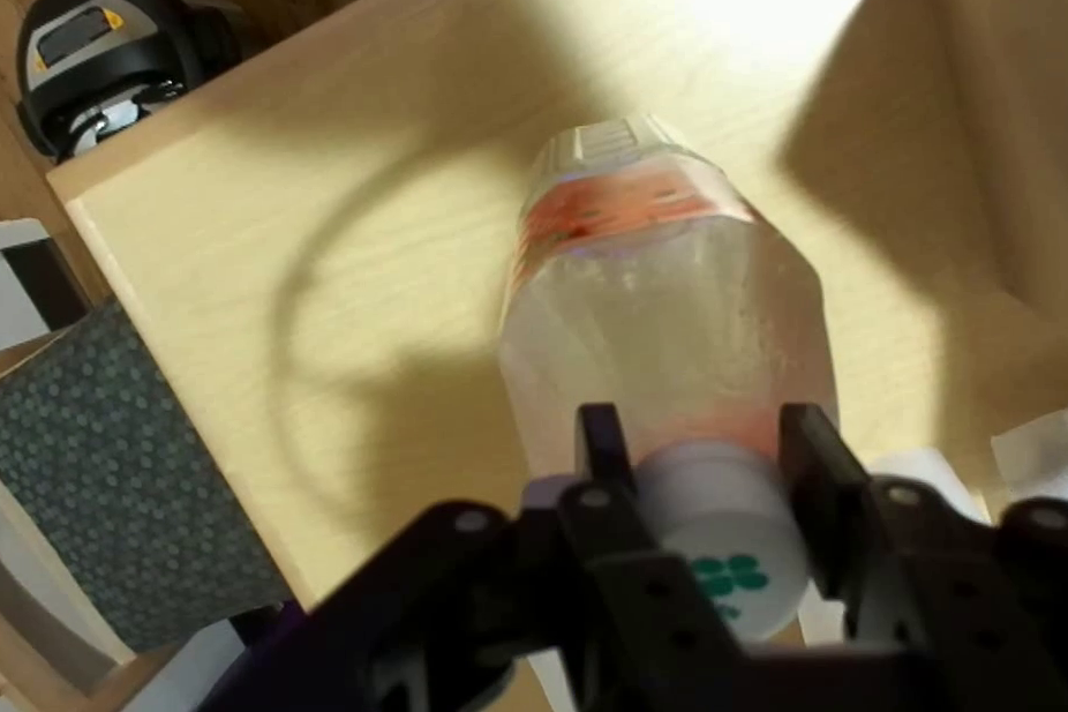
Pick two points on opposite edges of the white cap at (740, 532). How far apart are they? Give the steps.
True size ≈ 3.7 cm
Edges: (669, 447), (799, 603)
Size in pixels = √((799 - 669)² + (603 - 447)²) = 203 px
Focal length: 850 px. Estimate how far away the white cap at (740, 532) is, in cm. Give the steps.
Depth = focal length × true size / size in pixels = 850 × 3.7 / 203 = 15.5 cm
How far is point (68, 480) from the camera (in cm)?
99.2
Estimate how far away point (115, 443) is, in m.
0.962
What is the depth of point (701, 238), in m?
0.183
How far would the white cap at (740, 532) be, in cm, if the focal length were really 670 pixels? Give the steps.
Depth = focal length × true size / size in pixels = 670 × 3.7 / 203 = 12.2 cm
